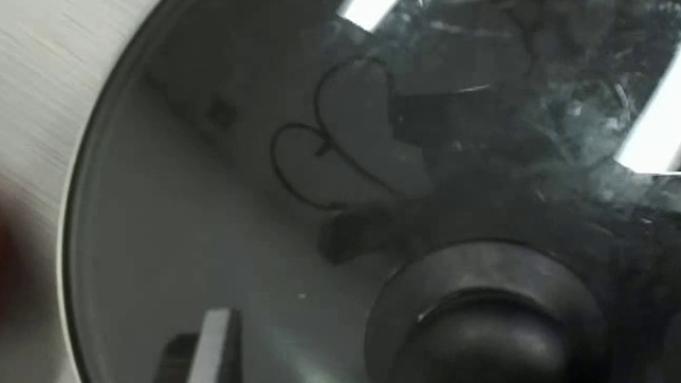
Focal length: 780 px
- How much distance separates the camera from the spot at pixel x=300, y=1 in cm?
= 19.6
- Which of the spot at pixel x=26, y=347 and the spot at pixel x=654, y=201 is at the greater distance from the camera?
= spot at pixel x=26, y=347
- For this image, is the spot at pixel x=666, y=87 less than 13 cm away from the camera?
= Nope
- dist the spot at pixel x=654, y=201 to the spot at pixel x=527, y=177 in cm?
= 3.0
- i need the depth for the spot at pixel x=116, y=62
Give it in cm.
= 21.2
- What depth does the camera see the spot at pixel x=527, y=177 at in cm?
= 18.9
